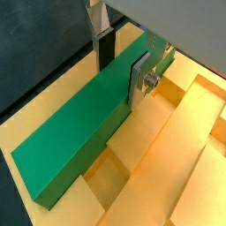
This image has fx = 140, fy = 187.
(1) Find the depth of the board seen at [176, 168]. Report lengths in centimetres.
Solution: 13.6 centimeters
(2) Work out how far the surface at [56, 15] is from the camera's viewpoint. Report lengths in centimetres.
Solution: 26.1 centimeters
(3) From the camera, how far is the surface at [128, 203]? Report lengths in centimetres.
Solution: 12.3 centimeters
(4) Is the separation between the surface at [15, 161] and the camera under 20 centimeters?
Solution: yes
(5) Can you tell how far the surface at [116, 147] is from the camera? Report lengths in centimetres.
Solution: 13.7 centimeters
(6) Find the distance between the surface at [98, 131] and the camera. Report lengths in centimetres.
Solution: 11.5 centimeters
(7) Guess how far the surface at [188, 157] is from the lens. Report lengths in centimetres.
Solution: 14.0 centimeters
